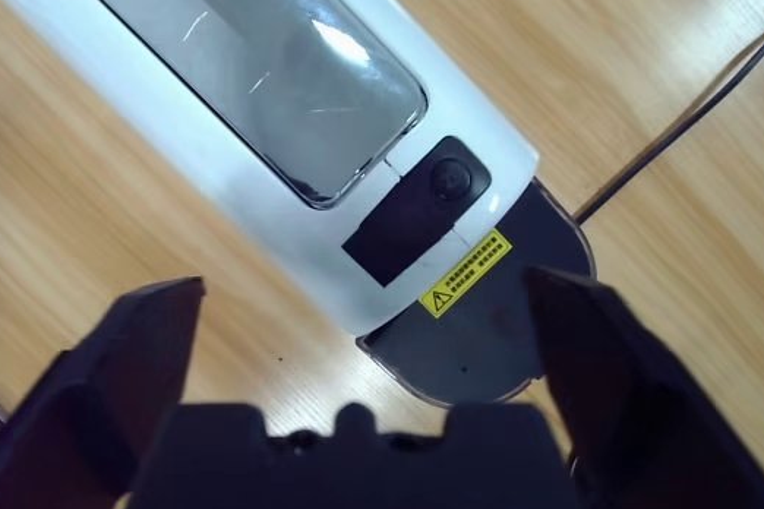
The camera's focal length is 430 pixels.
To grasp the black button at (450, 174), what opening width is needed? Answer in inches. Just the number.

0.5

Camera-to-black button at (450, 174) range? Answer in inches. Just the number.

5.2

